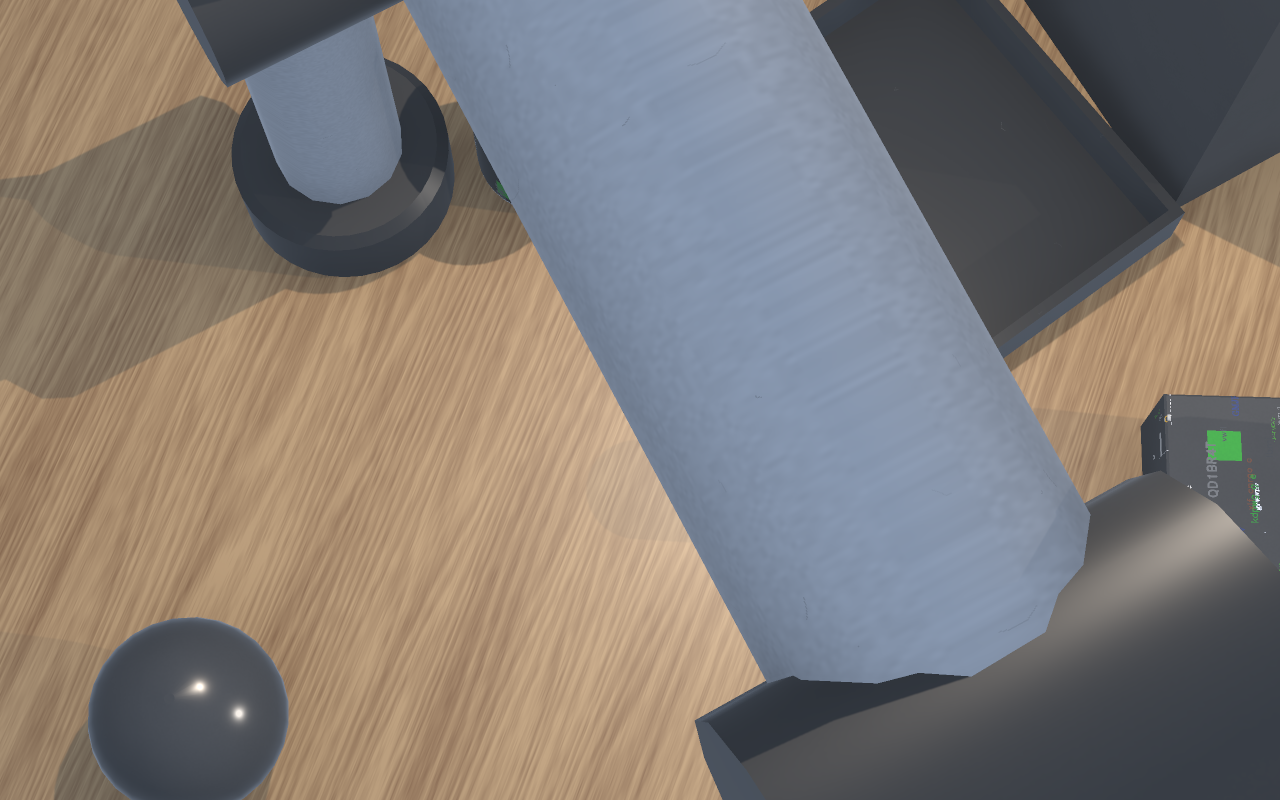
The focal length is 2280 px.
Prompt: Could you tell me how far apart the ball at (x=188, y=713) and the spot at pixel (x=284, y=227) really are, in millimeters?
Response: 186

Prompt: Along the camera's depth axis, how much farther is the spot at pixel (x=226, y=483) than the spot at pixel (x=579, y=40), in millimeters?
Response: 549

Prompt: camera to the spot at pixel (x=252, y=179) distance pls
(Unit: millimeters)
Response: 828

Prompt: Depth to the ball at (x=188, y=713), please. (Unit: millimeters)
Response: 738

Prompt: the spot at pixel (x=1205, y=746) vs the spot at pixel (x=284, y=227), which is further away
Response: spot at pixel (x=284, y=227)

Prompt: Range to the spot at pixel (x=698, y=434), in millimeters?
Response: 280

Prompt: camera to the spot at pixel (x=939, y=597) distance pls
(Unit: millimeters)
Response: 269

